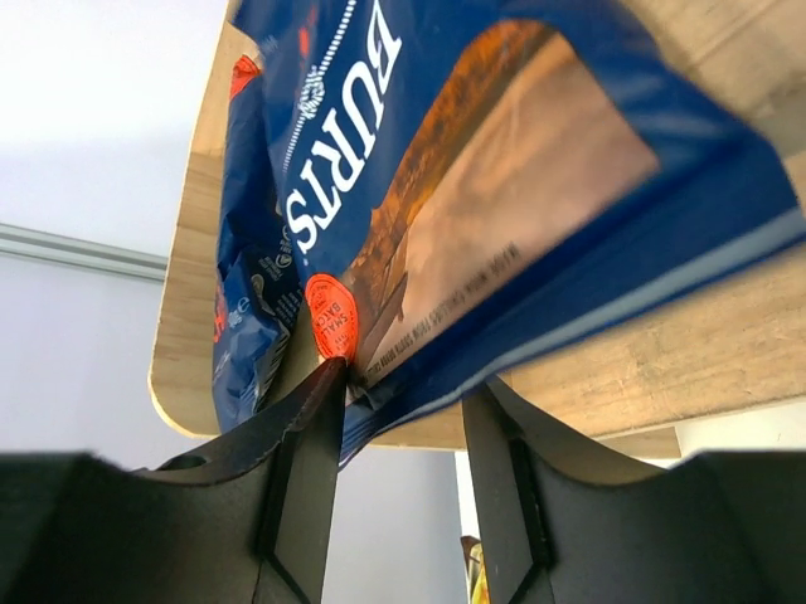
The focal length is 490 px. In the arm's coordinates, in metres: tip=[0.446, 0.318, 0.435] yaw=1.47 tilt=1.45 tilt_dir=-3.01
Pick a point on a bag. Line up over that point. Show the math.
Bag: at (258, 295)
Going straight down, the gripper lands at: (402, 371)
Error right in the picture ≈ -0.044 m
Error up in the picture ≈ 0.036 m
Picture right, in the arm's axes = (cos(yaw), sin(yaw)) = (cos(1.47), sin(1.47)) = (0.101, 0.995)
Picture up, in the arm's axes = (-sin(yaw), cos(yaw)) = (-0.995, 0.101)
Move = error right * picture right + error up * picture up = -0.044 * (0.101, 0.995) + 0.036 * (-0.995, 0.101) = (-0.040, -0.040) m
New position = tip + move = (0.446, 0.318) + (-0.040, -0.040) = (0.406, 0.278) m
Length of the move = sqrt((-0.040)^2 + (-0.040)^2) = 0.057 m
Already lined up (within 0.02 m)? 0.057 >= 0.02, so no
